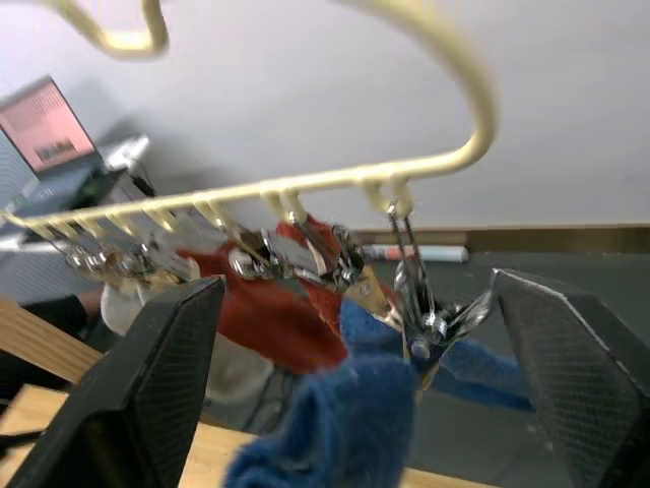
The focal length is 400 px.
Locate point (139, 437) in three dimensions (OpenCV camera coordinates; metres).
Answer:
(-0.029, 0.031, 0.062)

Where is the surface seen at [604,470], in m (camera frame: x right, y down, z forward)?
(0.046, 0.038, 0.065)

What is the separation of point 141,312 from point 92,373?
0.016 metres

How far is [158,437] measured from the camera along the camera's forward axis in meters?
0.067

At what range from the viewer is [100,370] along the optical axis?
0.064 meters

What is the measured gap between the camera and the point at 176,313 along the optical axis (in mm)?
76

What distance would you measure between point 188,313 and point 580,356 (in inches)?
2.93

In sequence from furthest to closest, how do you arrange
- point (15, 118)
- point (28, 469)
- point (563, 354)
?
point (15, 118) > point (563, 354) > point (28, 469)

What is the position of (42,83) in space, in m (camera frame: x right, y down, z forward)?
(-0.751, -0.418, 1.043)

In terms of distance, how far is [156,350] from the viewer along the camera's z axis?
0.068 metres

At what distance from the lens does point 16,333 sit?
484 millimetres

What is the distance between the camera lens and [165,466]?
0.229 ft

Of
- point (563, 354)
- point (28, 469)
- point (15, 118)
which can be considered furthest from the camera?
point (15, 118)

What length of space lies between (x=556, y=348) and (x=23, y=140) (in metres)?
1.504

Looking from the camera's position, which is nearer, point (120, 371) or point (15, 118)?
point (120, 371)

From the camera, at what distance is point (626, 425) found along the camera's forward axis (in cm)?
6.1

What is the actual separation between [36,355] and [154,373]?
1.847 ft

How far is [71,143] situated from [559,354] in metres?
1.339

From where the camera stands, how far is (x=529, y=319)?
0.086 metres

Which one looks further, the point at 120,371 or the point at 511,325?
the point at 511,325

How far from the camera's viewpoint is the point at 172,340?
2.84 inches

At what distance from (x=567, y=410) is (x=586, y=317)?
0.018 metres
